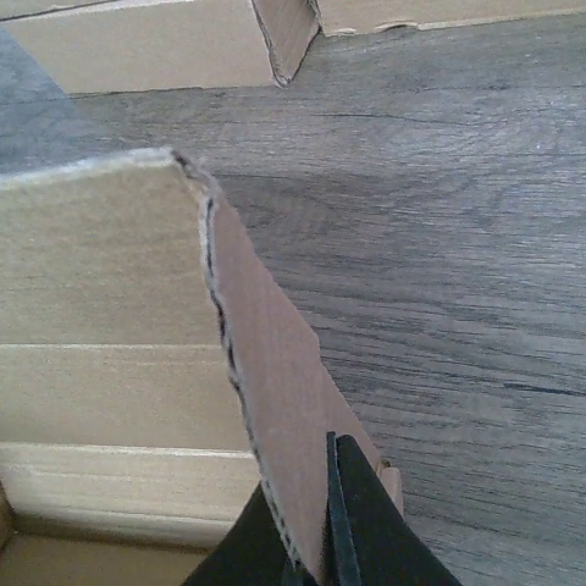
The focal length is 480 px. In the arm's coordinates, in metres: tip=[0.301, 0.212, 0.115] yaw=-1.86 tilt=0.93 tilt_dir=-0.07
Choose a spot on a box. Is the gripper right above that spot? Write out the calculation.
Box: at (119, 45)
Going straight down, the gripper lands at: (318, 464)
Offset right in the picture ≈ -0.144 m
Offset up in the picture ≈ 0.257 m
Picture right, in the arm's axes = (cos(yaw), sin(yaw)) = (cos(-1.86), sin(-1.86)) = (-0.285, -0.958)
Picture up, in the arm's axes = (-sin(yaw), cos(yaw)) = (0.958, -0.285)
Move = offset right × picture right + offset up × picture up = -0.144 × (-0.285, -0.958) + 0.257 × (0.958, -0.285) = (0.287, 0.065) m
Goal = tip + move = (0.301, 0.212) + (0.287, 0.065) = (0.588, 0.277) m
Length of the move = √(0.287² + 0.065²) = 0.294 m
Lined up (within 0.02 m)? 0.294 ≥ 0.02, so no
